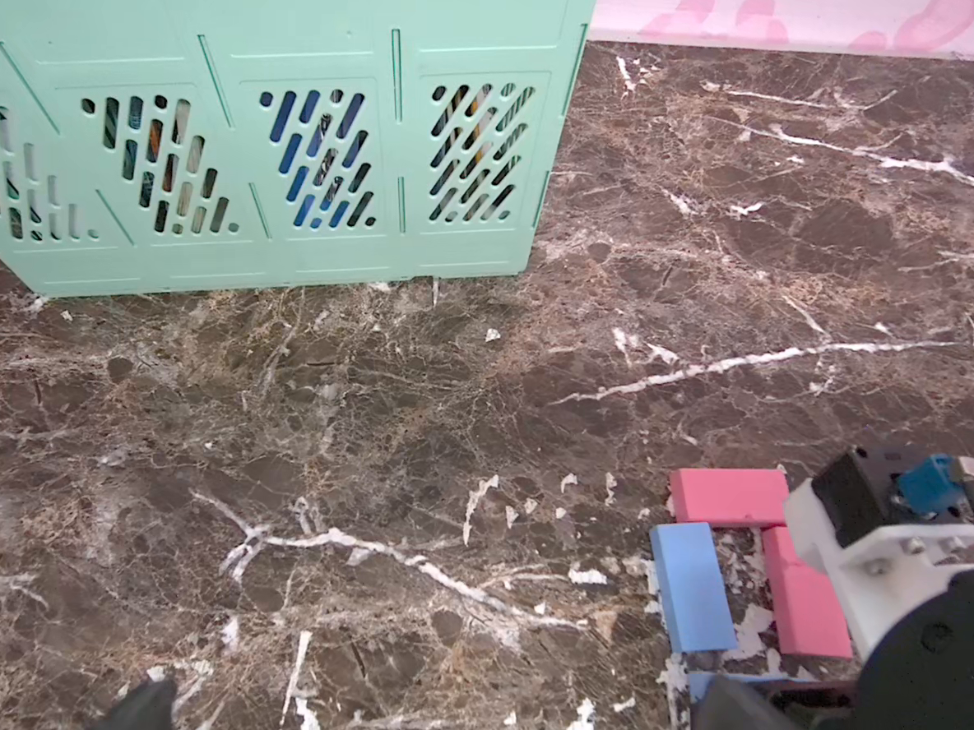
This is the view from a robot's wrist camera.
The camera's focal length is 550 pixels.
To close the horizontal gap between the blue block at pixel 697,615 and the gripper by moving only the blue block at pixel 697,615, should it be shifted right or left?
Answer:
left
For a narrow frame that holds only half the photo, right or left, which half should go in so the blue block at pixel 697,615 is excluded?
Answer:
left
